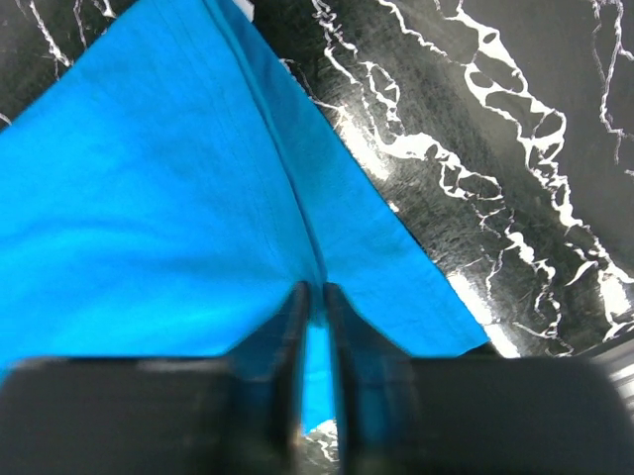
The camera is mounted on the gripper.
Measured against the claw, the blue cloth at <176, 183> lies left.
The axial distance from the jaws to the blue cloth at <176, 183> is 7.9 cm.
